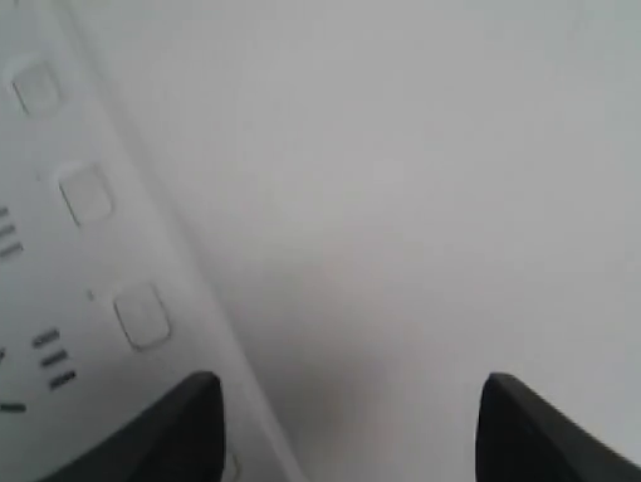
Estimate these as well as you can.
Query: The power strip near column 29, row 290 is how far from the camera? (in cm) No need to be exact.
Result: 17 cm, roughly.
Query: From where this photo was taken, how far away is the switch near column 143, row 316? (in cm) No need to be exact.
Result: Maybe 16 cm.
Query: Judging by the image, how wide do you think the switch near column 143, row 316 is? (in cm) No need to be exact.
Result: About 1 cm, judging by the image.
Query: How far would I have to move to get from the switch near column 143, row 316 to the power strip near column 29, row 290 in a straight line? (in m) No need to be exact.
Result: 0.03 m
